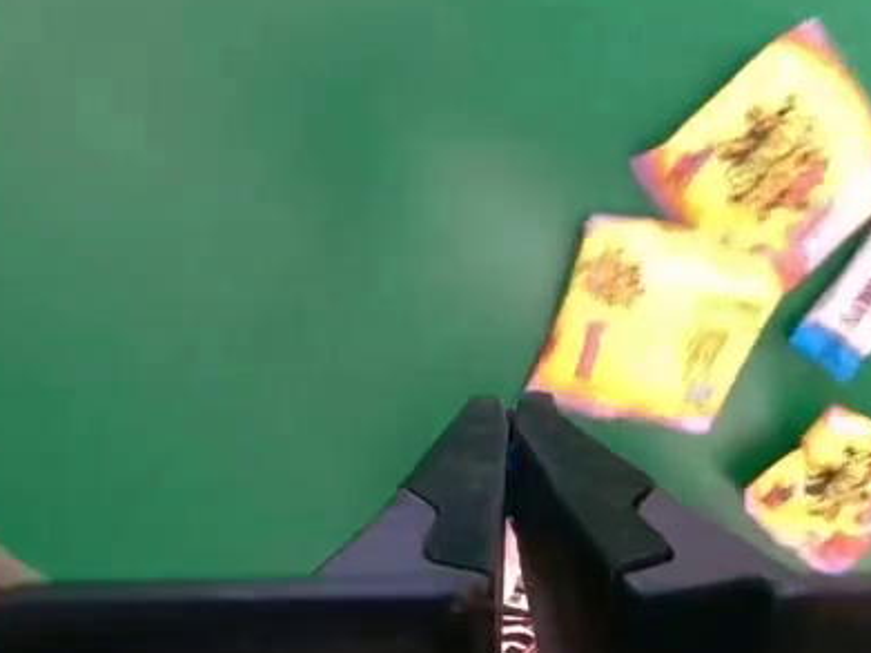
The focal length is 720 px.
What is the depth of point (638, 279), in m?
0.26
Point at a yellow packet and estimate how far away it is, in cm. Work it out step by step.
Position in the image: (671, 297)
Edge pixels: (627, 415), (693, 233)
Span in pixels = sqrt((693 - 627)^2 + (415 - 233)^2) = 194 px
Actual span: about 7.4 cm
Depth = focal length * actual span / span in pixels = 720 * 7.4 / 194 = 27.5 cm
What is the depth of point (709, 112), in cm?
24.3
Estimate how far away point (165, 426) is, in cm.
26.8
